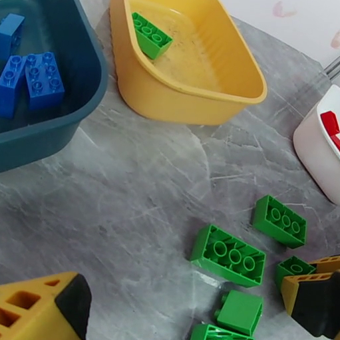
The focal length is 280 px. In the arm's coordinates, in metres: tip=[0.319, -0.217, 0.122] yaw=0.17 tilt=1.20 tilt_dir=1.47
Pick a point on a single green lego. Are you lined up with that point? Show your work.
Single green lego: pixel (151, 35)
Going straight down, the gripper lands at: (119, 303)
Offset right in the picture ≈ -0.023 m, ignoring height (the point only appears right of the landing spot because of the viewpoint)
Offset up in the picture ≈ 0.281 m
Picture right, in the arm's axes = (cos(yaw), sin(yaw)) = (cos(0.17), sin(0.17)) = (0.986, 0.169)
Picture up, in the arm's axes = (-sin(yaw), cos(yaw)) = (-0.169, 0.986)
Move = offset right × picture right + offset up × picture up = -0.023 × (0.986, 0.169) + 0.281 × (-0.169, 0.986) = (-0.070, 0.273) m
Target = tip + move = (0.319, -0.217) + (-0.070, 0.273) = (0.249, 0.056) m
Length of the move = √((-0.070)² + 0.273²) = 0.282 m
Lined up (within 0.02 m)? 0.282 ≥ 0.02, so no
